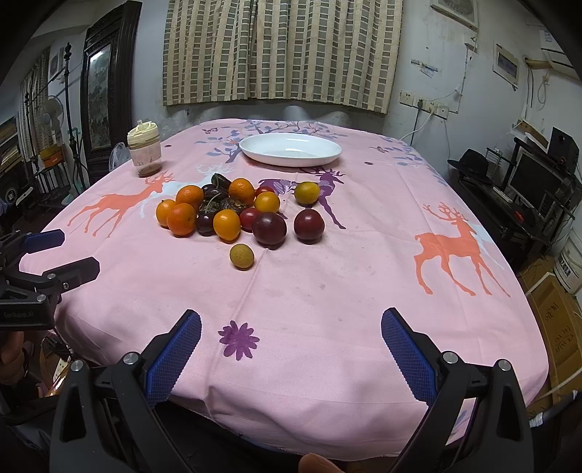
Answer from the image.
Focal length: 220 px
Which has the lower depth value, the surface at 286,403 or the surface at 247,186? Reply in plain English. Pretty sure it's the surface at 286,403.
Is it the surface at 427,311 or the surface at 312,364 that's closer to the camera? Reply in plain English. That's the surface at 312,364.
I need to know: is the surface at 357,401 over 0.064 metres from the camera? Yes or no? Yes
